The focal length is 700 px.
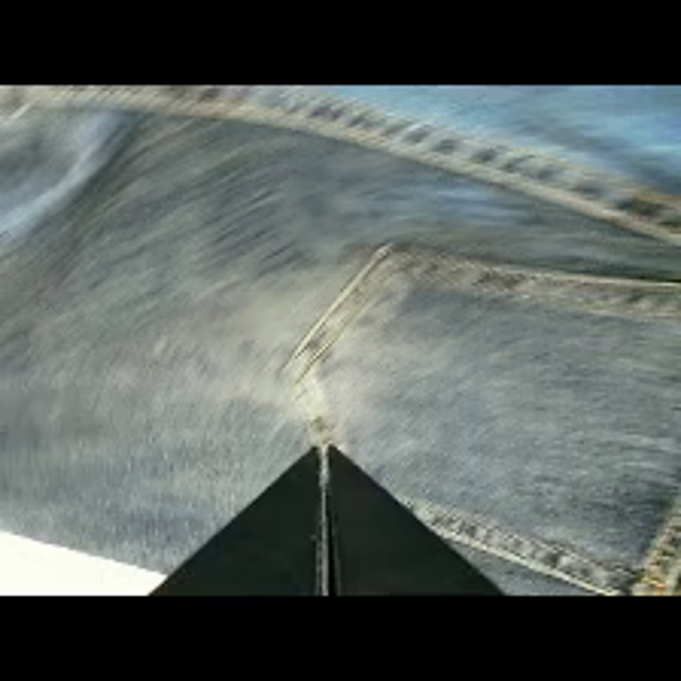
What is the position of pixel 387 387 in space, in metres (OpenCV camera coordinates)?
(0.035, 0.004, 0.269)

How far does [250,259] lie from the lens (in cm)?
27.1

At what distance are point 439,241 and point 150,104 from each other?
12.2 cm

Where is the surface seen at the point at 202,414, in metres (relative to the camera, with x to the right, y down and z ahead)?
(-0.041, 0.016, 0.302)

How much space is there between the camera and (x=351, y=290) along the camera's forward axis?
0.858ft

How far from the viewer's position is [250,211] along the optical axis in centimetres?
26.4

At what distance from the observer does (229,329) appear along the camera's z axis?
0.933ft

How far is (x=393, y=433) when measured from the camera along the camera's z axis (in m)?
0.274

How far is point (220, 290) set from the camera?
0.280 m

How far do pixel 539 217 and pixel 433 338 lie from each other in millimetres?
55

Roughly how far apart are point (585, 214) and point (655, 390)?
0.210ft

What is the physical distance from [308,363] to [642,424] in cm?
12.2

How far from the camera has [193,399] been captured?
30.1cm

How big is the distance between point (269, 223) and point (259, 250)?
0.037 feet

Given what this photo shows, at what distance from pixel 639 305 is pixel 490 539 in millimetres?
104

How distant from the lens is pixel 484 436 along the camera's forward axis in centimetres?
26.1

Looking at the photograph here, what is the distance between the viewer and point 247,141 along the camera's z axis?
0.256 m

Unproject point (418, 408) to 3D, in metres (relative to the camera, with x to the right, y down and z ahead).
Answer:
(0.046, 0.012, 0.267)
